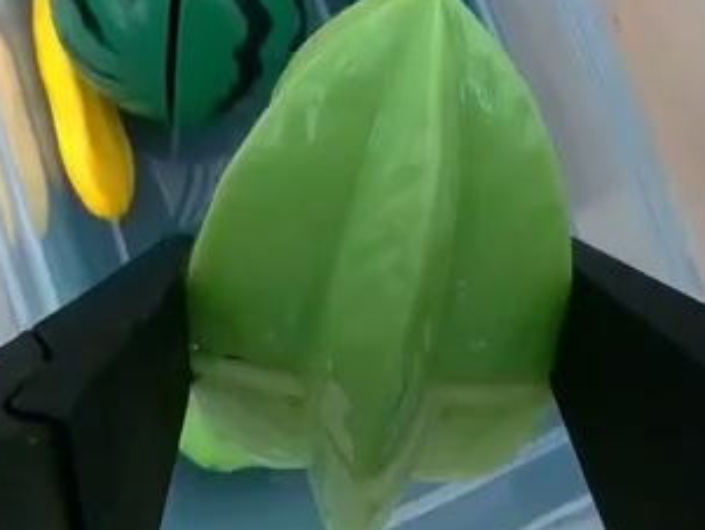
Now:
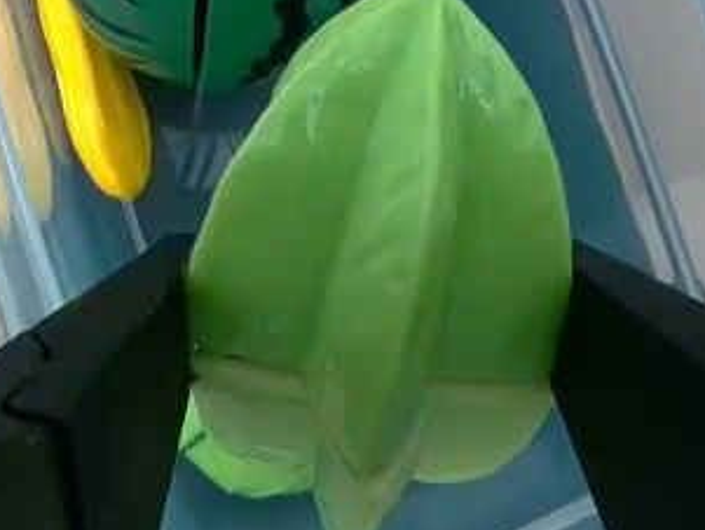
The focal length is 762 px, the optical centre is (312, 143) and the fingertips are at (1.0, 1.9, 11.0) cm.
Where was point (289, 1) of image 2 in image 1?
[245, 50]
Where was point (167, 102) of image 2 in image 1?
[147, 135]
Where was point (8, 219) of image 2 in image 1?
[14, 230]
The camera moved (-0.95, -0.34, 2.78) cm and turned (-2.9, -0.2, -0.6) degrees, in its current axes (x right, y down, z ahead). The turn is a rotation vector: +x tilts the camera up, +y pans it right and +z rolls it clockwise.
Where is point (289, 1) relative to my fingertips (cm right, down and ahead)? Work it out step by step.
Match in image 1: (245, 50)
Lens distortion: small
With the camera's turn undone = (245, 50) rotated by (2.9, 0.2, 0.6) degrees = (248, 10)
Shift in x = 248 - 289 = -41 px
Pixels from centre = 248 - 312 = -64 px
Depth = (focal length * move right - pixels from centre * move ahead) / shift = (762 * (-0.95) - (-64) * 2.78) / (-41) = (-723.9 - (-177.92)) / (-41) = -545.98 / (-41) = 13.3 cm
Right of the camera = (x - centre x) * depth / focal length = (289 - 312) * 13.3 / 762 = -0.4 cm
Down from the camera = (y - centre y) * depth / focal length = (1 - 143) * 13.3 / 762 = -2.5 cm
Offset = (right, down, depth) - fingertips = (-0.4, -2.5, 13.3) - (1.0, 1.9, 11.0) = (-1.4, -4.4, 2.3) cm
Between the fingers? no
